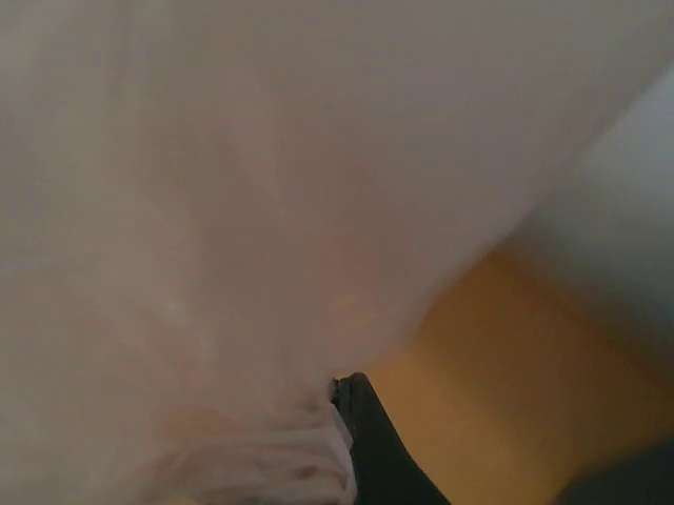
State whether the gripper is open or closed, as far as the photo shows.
It's hard to be sure because the pale material hides much of the view, but a dark fingertip is touching a gathered fold, so it may be closed on it.

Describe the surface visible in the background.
It's a plain, blurry orange-brown surface, with a greyish area beside it.

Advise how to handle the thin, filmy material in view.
Pinch a gathered fold and move it gently so that the thin material doesn't tear or snag.

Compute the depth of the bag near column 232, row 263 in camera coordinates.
approx. 249 mm

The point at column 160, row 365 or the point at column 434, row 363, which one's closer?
the point at column 160, row 365

